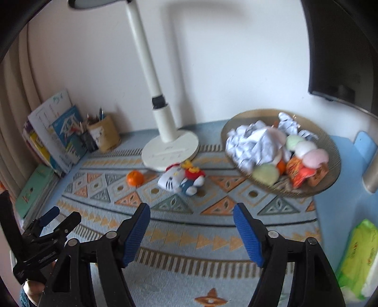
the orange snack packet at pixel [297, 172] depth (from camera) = 8 inches
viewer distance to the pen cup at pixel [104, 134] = 17 inches
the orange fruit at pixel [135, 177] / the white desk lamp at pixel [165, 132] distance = 6 inches
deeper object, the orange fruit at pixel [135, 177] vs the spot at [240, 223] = The orange fruit at pixel [135, 177]
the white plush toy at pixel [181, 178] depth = 11 inches
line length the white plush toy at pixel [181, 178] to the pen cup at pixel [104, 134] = 14 inches
